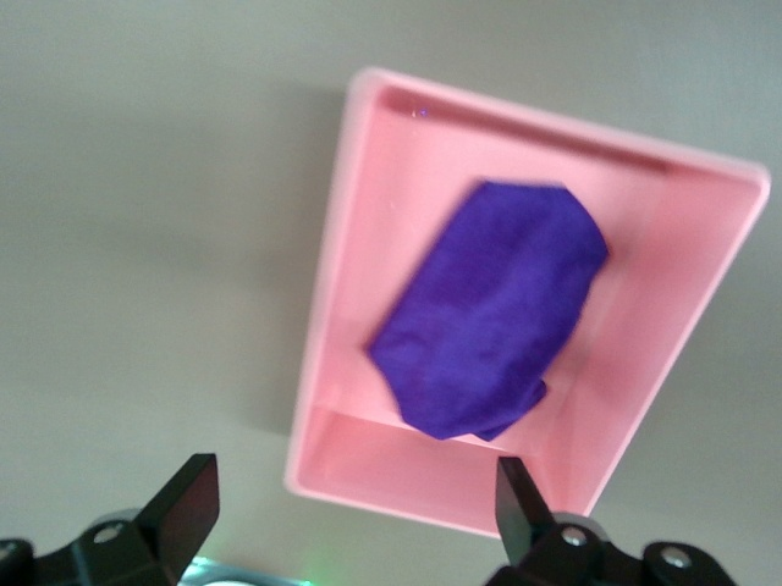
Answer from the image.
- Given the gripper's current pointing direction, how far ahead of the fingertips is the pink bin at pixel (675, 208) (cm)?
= 19.6
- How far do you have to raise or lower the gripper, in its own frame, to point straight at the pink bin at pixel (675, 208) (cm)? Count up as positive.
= +10.2
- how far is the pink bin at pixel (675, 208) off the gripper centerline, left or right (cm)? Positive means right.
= +22.2
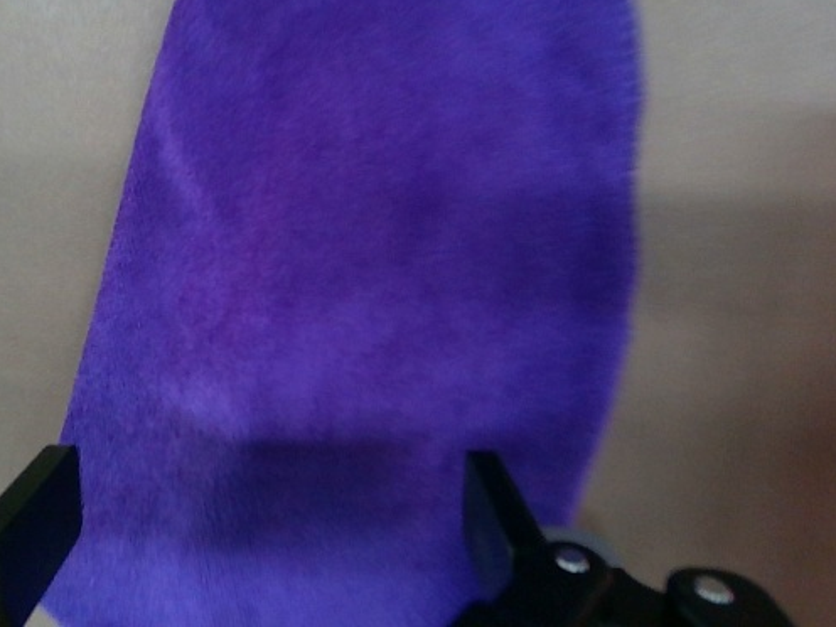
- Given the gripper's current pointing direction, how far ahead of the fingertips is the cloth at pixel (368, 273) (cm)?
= 2.1
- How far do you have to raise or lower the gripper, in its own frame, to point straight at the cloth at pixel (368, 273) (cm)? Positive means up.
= +4.4
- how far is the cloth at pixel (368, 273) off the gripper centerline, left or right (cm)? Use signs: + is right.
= +2.4
